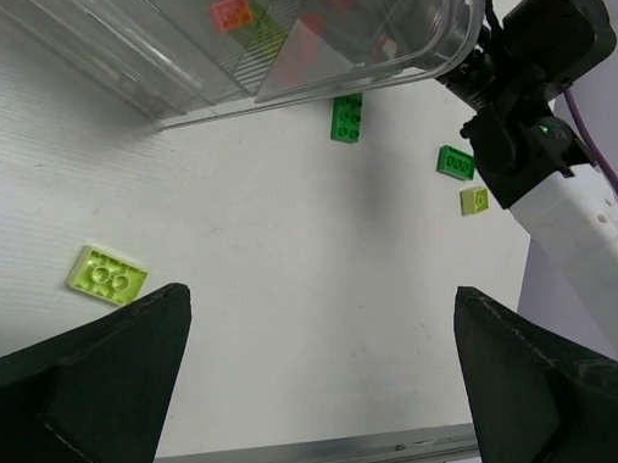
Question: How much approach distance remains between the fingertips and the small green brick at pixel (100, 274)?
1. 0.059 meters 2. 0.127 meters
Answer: 2. 0.127 meters

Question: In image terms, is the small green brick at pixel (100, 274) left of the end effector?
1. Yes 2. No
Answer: 1. Yes

